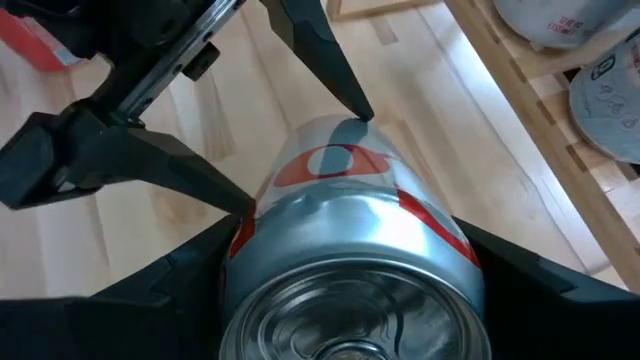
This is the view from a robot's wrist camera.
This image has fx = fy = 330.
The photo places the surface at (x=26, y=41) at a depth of two hundred seventy-three millimetres.
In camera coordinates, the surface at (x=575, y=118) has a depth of one hundred fifty-six millimetres.
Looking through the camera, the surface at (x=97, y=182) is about one hundred twenty-nine millimetres away.
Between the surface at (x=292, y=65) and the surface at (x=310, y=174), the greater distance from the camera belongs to the surface at (x=292, y=65).
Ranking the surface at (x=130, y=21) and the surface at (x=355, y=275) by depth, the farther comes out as the surface at (x=130, y=21).
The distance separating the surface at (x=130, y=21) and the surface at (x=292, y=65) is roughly two hundred forty-seven millimetres.
